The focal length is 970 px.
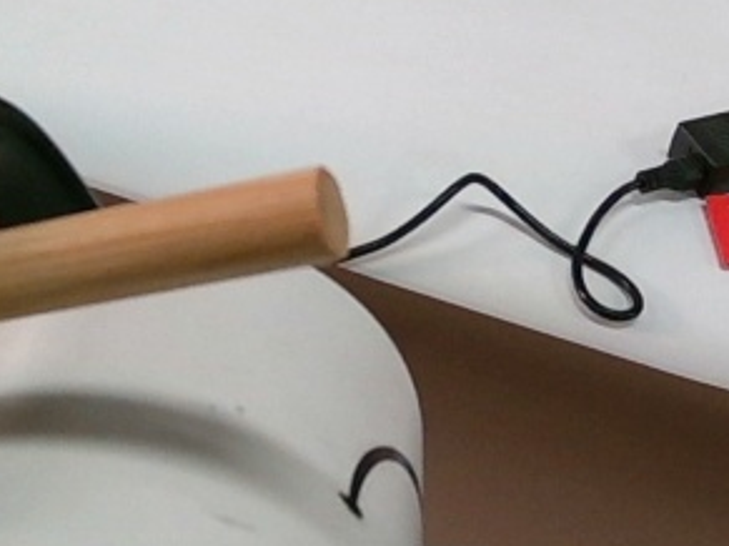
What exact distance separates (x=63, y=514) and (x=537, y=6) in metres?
0.680

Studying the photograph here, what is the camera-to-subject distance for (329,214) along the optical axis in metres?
0.096

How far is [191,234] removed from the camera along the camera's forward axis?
9.9 cm

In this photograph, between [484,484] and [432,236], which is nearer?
[484,484]

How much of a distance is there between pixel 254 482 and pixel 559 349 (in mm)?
397

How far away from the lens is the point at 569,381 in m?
0.491

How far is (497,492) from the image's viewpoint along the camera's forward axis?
1.473 feet

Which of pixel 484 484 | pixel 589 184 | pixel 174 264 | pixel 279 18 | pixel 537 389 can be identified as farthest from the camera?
pixel 279 18

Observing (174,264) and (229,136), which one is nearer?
(174,264)

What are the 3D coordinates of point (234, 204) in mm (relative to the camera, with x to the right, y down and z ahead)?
(-13, -7, 98)

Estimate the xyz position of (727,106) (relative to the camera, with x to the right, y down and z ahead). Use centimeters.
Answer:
(25.9, -11.9, 66.4)

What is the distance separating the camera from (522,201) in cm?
58.9

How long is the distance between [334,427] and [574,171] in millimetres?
493

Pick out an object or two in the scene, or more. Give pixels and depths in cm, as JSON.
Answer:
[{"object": "cup", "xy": [46, 509], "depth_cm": 11.2}, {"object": "peg", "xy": [121, 246], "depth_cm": 10.1}]

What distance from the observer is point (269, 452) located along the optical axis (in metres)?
0.130

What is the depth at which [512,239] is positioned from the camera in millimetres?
567

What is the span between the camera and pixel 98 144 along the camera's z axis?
60.3cm

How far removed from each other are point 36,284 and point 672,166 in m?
0.542
